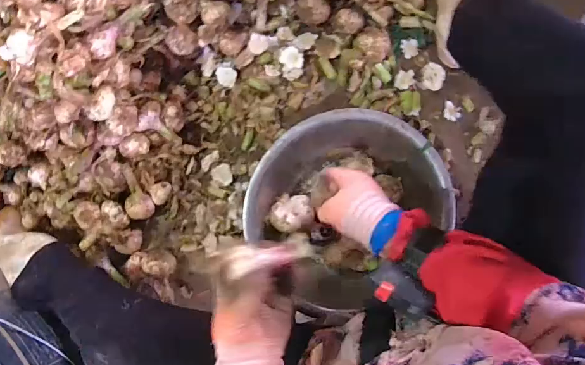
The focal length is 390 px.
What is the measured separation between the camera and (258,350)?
374mm

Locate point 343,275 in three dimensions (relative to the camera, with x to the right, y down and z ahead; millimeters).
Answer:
(98, 171, 710)

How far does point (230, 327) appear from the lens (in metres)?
0.368

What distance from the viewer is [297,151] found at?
624 millimetres

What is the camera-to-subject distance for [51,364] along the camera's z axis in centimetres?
51.5

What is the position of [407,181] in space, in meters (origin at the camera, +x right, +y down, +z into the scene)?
(0.203, 0.003, 0.673)

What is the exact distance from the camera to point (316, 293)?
0.714 meters

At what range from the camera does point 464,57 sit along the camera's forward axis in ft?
1.833

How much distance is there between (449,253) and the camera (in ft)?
1.177

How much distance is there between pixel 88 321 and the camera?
0.536m

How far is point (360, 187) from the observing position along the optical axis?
0.452 meters

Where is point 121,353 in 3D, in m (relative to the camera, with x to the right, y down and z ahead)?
(-0.235, 0.262, 0.502)

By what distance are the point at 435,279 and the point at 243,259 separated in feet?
0.625
